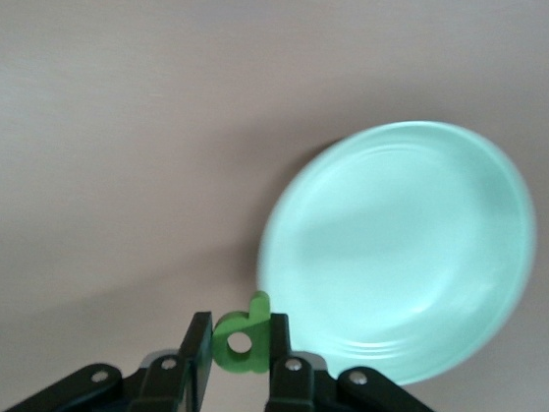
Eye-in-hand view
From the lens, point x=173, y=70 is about 23.7 cm away.
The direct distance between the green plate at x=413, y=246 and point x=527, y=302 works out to 12.7 cm.
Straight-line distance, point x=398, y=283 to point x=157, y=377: 22.5 cm.
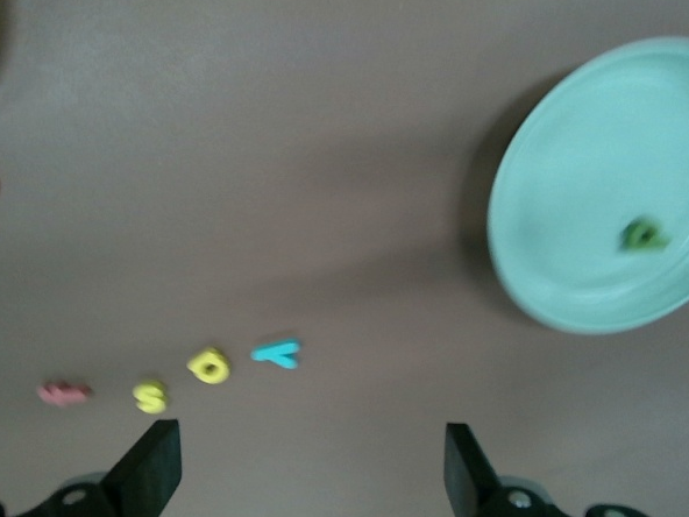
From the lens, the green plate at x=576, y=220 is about 33.1 cm away.
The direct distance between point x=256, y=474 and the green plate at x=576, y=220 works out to 34.1 cm.
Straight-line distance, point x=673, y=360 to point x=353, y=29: 38.0 cm.
